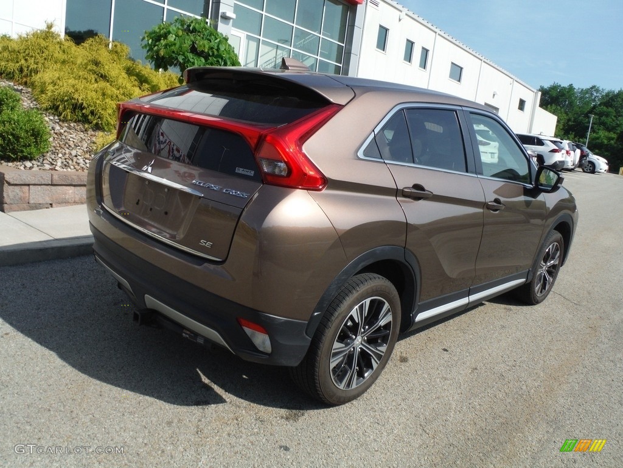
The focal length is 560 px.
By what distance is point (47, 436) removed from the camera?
8.74ft

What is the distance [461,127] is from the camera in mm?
3967

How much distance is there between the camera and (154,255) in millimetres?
2971

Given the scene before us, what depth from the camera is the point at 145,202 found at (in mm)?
3100

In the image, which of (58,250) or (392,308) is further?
(58,250)

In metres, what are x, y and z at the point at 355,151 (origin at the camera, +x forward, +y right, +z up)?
(3.00, 0.23, 0.44)

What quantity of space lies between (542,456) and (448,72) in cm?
3048

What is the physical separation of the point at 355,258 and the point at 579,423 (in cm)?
185

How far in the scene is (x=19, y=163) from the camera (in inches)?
269

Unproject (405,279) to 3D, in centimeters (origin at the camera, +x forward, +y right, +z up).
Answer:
(344, 58, -28)

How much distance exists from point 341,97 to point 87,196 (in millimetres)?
1825

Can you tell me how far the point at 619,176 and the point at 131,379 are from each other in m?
40.8

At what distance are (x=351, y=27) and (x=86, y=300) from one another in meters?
20.3

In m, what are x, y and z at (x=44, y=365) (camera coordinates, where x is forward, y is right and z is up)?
(3.29, -1.58, -0.77)

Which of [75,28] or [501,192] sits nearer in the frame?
[501,192]

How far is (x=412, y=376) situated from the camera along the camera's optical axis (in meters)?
3.79

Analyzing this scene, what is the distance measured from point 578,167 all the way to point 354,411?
118 feet

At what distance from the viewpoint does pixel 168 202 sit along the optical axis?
2971 mm

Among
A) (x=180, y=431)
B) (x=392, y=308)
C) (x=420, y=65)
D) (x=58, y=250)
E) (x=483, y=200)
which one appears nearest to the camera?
(x=180, y=431)

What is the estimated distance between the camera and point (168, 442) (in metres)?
2.74

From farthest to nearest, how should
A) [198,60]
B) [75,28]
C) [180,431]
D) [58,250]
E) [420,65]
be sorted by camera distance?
[420,65] → [75,28] → [198,60] → [58,250] → [180,431]

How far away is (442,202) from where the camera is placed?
3557 millimetres
